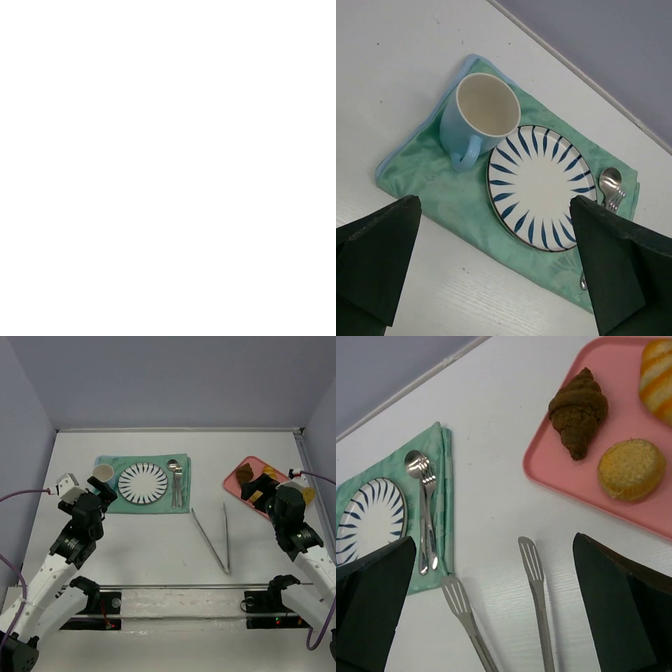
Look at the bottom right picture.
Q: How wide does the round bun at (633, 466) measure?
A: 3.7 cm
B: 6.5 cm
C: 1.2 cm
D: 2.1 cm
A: B
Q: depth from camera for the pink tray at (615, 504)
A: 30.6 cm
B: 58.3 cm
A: A
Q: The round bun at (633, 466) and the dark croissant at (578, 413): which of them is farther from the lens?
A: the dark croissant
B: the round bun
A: A
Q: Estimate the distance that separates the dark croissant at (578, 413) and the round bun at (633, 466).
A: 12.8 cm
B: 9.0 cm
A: B
